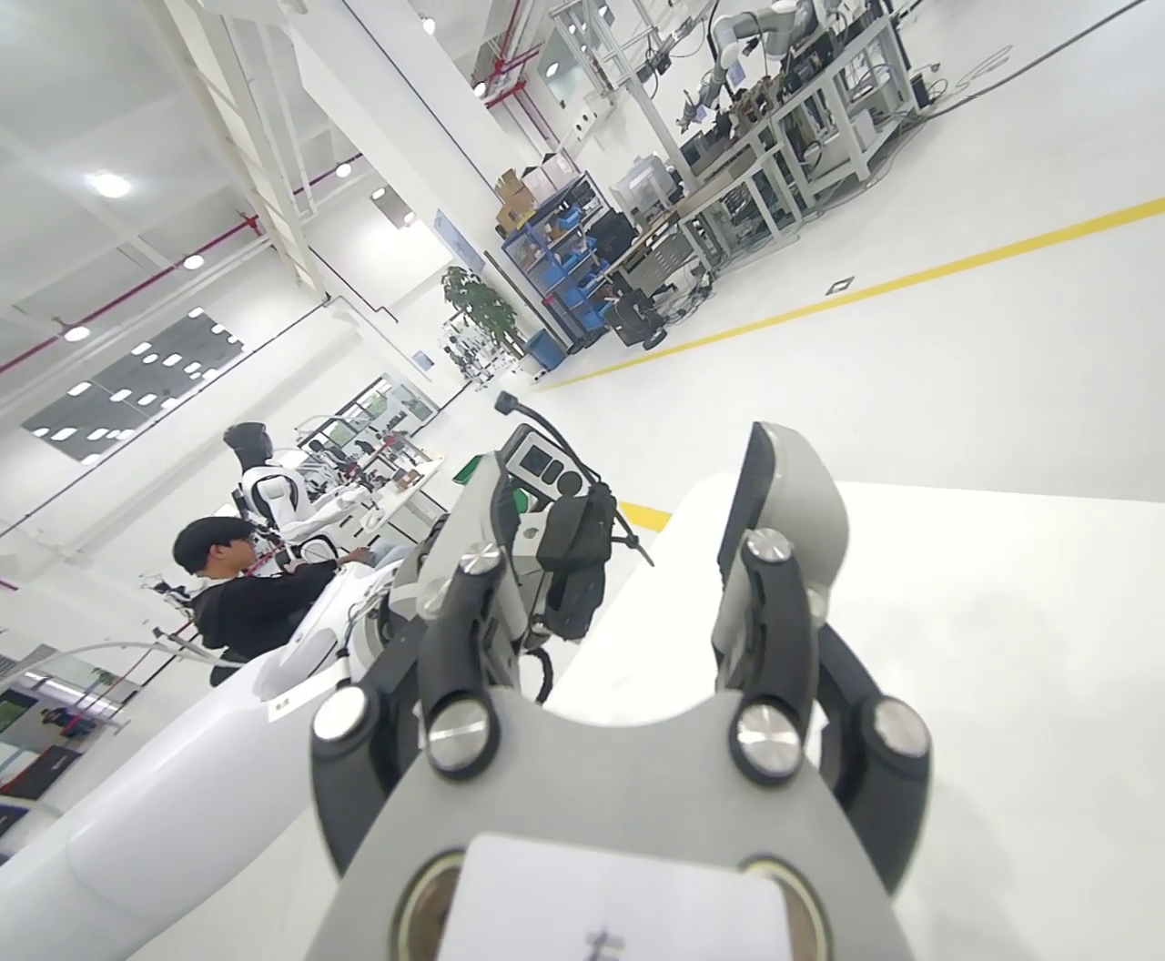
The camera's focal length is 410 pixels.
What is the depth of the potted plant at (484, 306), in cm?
513.3
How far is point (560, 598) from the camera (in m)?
0.152
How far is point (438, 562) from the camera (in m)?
0.094
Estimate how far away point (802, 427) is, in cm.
164.6
